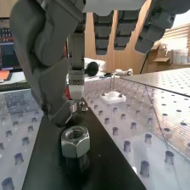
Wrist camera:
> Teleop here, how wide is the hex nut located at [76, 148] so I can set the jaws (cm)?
1.8 cm or so.
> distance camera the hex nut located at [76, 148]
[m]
0.072 m or so.
